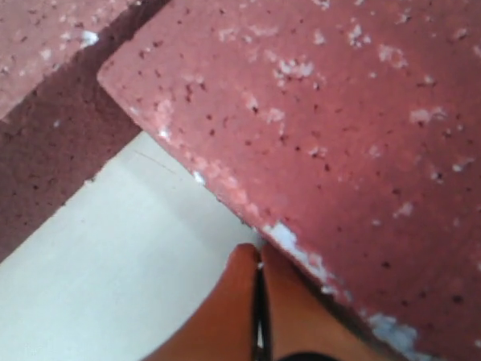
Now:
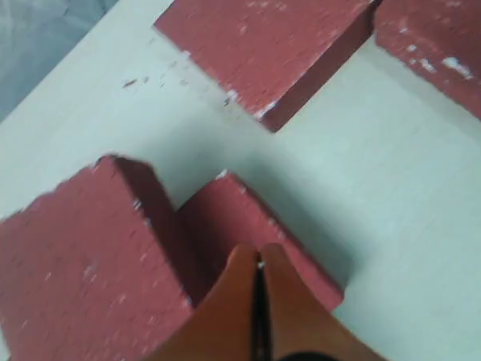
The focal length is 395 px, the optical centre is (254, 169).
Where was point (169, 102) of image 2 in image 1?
out of view
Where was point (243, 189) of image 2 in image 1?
out of view
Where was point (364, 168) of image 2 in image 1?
out of view
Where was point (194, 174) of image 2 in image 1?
out of view
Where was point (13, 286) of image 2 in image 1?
out of view
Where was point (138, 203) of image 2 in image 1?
out of view
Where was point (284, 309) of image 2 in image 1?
on the gripper
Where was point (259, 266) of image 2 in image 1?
on the gripper
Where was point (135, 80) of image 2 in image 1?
out of view
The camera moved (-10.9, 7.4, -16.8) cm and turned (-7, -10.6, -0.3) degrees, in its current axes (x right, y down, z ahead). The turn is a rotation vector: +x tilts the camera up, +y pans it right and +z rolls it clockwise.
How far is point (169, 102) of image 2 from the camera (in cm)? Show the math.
Match in image 1: out of view, so can't triangulate
Depth ≈ 34.6 cm
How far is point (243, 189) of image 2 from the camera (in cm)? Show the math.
Match in image 1: out of view, so can't triangulate
Depth ≈ 27.1 cm
